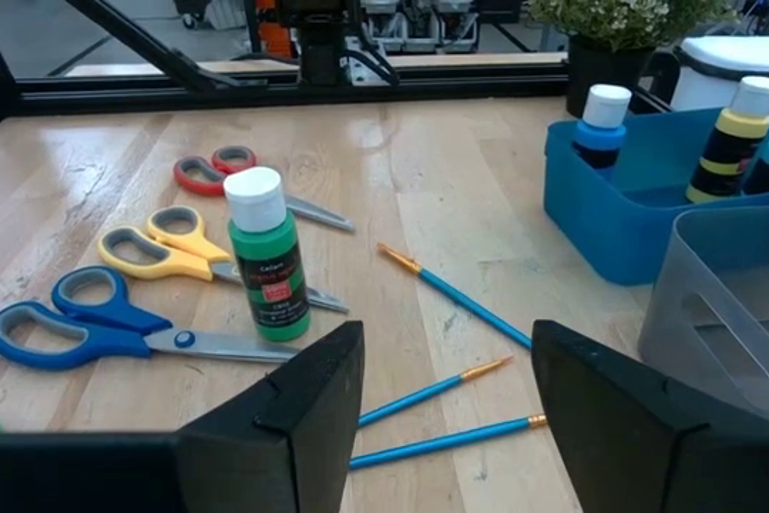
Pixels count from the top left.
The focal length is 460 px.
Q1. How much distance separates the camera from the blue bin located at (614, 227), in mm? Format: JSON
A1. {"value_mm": 286}

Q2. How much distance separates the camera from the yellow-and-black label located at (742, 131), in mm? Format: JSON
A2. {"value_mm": 337}

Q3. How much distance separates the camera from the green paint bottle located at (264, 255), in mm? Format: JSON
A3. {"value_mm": 228}

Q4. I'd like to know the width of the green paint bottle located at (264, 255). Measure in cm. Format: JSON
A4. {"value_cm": 3.2}

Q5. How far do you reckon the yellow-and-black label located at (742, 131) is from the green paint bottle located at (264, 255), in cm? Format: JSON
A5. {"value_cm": 34.9}

